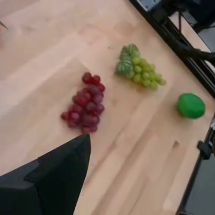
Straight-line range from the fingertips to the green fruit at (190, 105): 0.43 meters.
